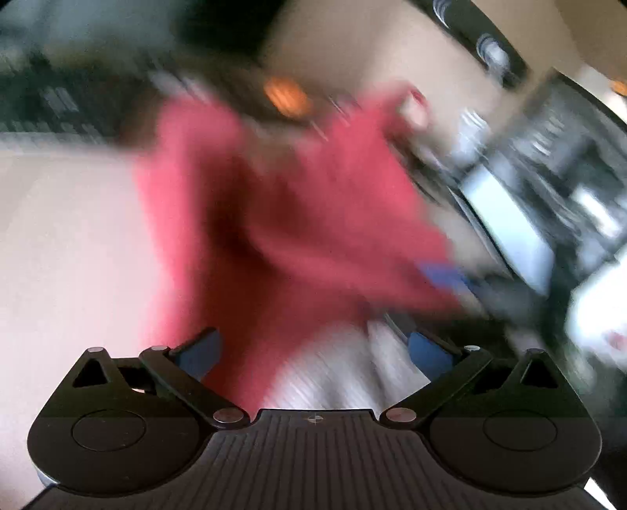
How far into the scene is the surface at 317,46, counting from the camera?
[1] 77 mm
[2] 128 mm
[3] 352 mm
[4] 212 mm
3
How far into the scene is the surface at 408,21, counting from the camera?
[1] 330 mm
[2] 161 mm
1
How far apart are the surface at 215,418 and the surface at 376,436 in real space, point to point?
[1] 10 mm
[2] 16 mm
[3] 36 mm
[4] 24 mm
3
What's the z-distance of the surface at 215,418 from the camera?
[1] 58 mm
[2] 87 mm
1
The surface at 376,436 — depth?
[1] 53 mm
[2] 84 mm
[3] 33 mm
1
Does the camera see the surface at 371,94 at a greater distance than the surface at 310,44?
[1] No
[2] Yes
2
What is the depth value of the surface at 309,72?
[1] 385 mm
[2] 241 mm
1
